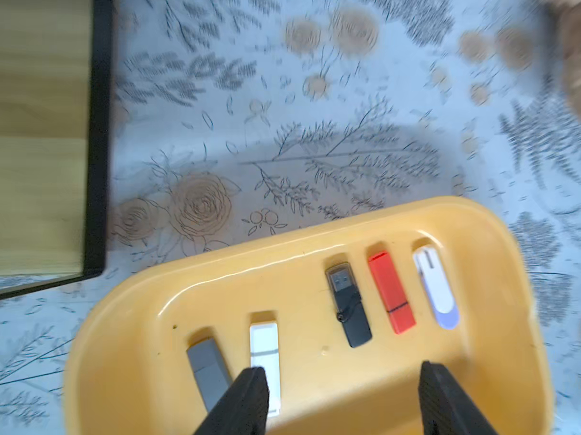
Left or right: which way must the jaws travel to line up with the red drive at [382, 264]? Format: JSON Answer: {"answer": "right"}
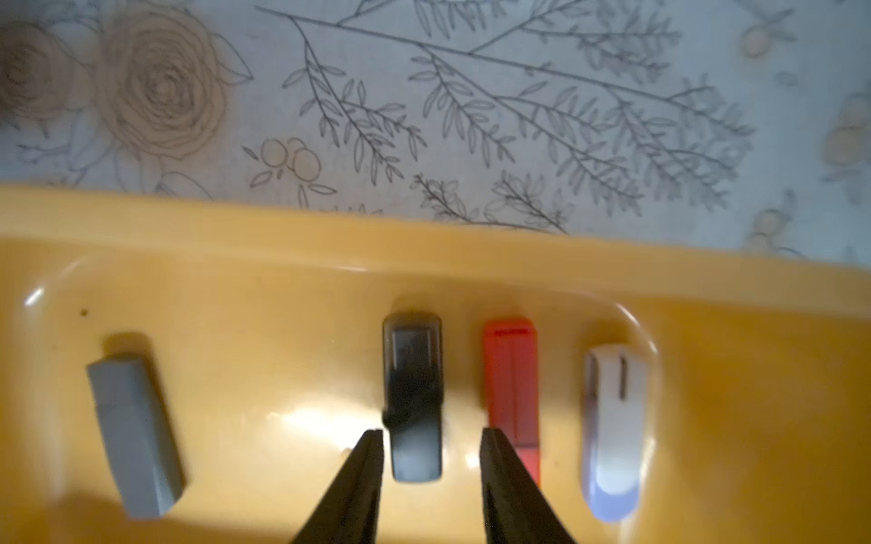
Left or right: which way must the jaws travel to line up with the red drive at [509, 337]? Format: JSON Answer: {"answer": "right"}
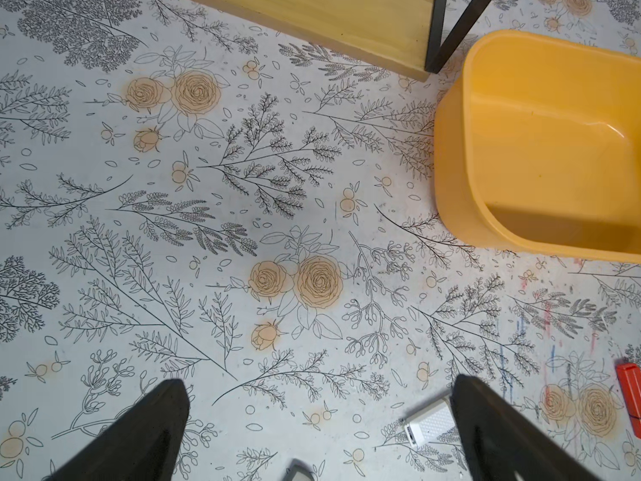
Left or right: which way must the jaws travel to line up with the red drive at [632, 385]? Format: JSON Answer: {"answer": "right"}
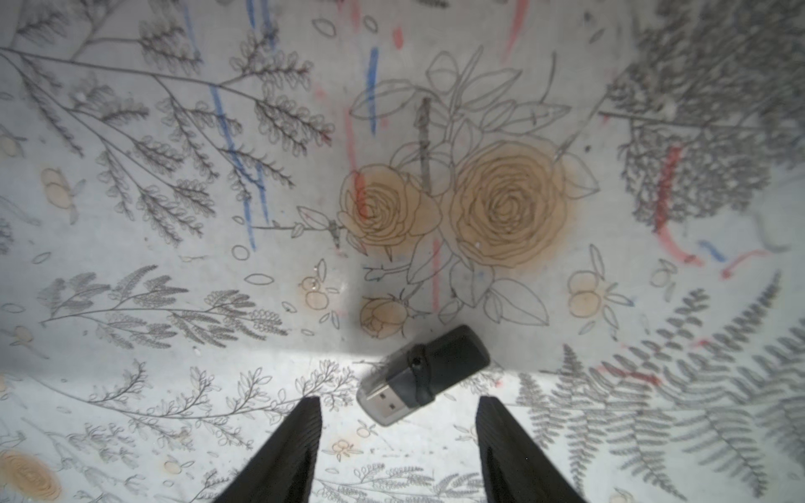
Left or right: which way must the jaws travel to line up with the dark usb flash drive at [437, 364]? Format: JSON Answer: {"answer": "right"}
